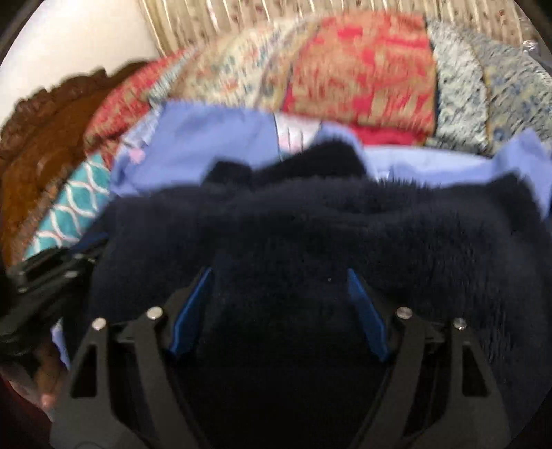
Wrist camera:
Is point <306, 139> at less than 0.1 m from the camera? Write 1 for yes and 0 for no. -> 0
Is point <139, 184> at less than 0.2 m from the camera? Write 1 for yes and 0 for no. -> 0
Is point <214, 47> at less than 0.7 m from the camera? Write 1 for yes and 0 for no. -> 1
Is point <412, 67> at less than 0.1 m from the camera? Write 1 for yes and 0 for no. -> 0
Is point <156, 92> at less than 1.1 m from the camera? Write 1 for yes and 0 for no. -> 1
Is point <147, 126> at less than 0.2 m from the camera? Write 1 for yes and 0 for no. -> 0
